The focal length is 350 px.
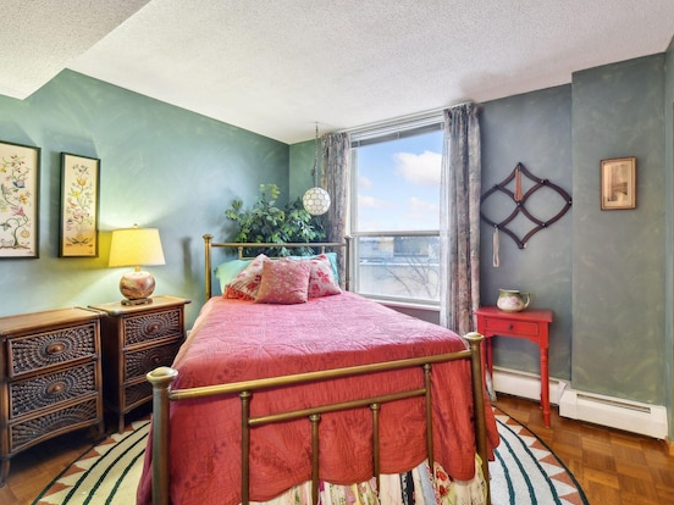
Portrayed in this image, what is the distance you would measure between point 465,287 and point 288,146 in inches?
112

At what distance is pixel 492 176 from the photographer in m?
3.12

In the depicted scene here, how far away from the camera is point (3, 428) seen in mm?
1989

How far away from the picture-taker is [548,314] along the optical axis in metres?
2.67

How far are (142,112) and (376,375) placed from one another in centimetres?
297

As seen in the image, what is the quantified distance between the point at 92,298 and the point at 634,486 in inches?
146

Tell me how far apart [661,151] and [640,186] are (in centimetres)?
25

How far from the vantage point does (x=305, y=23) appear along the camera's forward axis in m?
2.07

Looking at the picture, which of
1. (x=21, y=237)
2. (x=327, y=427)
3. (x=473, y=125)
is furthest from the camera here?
(x=473, y=125)

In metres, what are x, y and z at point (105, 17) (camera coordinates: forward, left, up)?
(1.64, 1.06, 1.08)

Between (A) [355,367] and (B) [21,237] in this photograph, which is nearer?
(A) [355,367]

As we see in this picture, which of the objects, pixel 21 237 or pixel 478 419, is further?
pixel 21 237

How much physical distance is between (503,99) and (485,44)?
98 cm

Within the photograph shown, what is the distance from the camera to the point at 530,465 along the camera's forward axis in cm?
200

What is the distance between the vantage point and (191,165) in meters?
3.44

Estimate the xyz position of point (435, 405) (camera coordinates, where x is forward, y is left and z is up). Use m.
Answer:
(1.55, -0.45, -0.69)

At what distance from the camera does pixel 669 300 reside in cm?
213

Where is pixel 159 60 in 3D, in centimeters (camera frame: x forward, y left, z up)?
(250, 124, 135)

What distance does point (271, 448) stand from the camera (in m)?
1.35

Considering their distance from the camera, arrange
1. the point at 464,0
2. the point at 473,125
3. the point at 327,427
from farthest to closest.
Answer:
1. the point at 473,125
2. the point at 464,0
3. the point at 327,427

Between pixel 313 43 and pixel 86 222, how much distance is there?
2.11 metres

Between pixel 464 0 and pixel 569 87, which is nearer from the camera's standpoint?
pixel 464 0

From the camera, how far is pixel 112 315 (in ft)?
8.06
